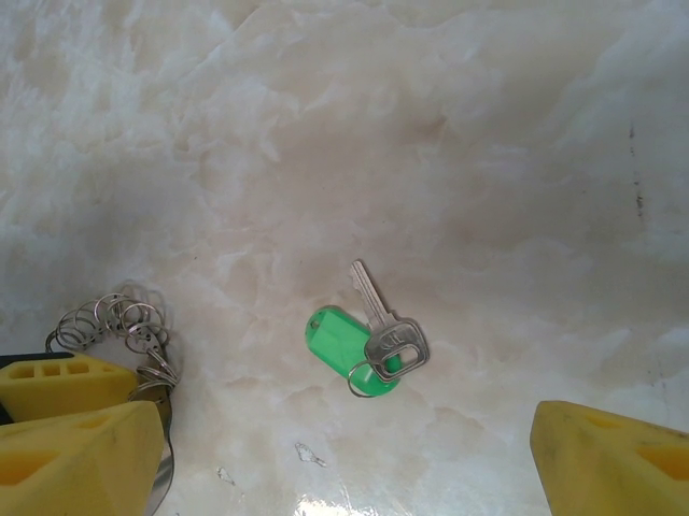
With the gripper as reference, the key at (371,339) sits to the right.
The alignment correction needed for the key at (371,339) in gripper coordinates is 0.011 m right and 0.034 m down.
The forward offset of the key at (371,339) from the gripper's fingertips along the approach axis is 0.077 m.
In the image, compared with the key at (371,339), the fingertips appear lower.
